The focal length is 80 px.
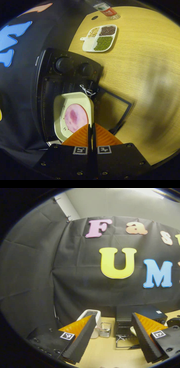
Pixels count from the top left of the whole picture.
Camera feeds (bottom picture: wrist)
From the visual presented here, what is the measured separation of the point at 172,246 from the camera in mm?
474

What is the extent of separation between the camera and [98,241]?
0.75 m

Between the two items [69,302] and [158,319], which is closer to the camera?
[158,319]

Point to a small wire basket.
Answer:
[105,329]

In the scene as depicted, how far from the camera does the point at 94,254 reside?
2.450 feet

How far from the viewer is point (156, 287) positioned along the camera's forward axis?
0.56 meters

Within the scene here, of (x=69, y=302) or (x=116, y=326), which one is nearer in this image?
(x=116, y=326)

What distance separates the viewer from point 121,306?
22.71 inches

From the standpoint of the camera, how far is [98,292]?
72.9cm

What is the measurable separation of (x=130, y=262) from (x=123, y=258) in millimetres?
78

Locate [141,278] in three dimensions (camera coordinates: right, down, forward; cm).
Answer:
(46.7, 0.2, 61.8)

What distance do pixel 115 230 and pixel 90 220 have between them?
15.36 inches

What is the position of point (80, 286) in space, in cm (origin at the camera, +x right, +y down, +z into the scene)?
(-9.3, 9.6, 76.7)

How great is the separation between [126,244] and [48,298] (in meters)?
0.95

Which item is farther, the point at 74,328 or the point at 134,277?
the point at 134,277

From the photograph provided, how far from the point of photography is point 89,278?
29.20 inches

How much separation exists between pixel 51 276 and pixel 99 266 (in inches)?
18.97

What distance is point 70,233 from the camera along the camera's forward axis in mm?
809

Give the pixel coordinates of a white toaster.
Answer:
(98, 317)

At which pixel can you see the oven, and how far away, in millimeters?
(139, 311), 436 millimeters
